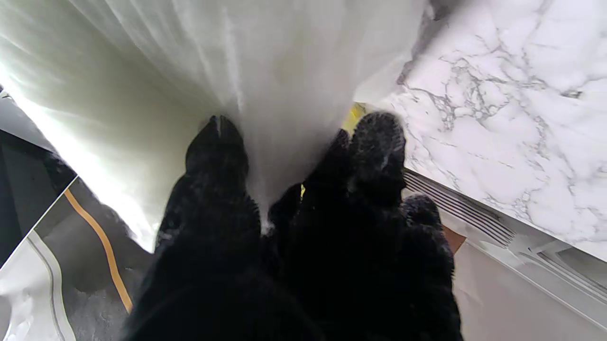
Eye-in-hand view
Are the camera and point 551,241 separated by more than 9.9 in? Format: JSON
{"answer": true}
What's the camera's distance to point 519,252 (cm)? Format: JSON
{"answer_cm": 43}
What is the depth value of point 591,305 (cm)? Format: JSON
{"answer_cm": 38}
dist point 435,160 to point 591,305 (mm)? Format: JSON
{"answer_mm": 315}
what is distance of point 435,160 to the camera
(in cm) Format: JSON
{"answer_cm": 42}
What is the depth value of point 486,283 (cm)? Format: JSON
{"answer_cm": 43}
